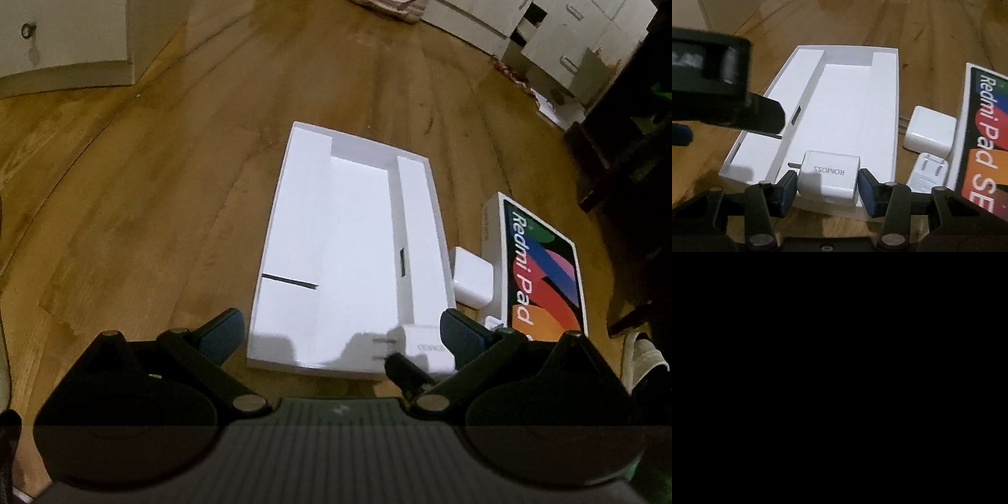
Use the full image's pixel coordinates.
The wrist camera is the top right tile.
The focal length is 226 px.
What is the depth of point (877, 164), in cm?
20.3
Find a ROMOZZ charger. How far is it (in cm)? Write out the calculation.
Position in the image: (827, 178)
Endpoints: (825, 203), (832, 153)
Size in pixels = sqrt((832 - 825)^2 + (203 - 153)^2) = 50 px
Physical size: about 3.3 cm
Depth = focal length * physical size / size in pixels = 226 * 3.3 / 50 = 14.9 cm
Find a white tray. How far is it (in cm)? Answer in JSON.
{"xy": [888, 83], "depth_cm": 27.9}
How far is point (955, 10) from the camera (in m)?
0.55
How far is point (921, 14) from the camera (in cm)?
51.9
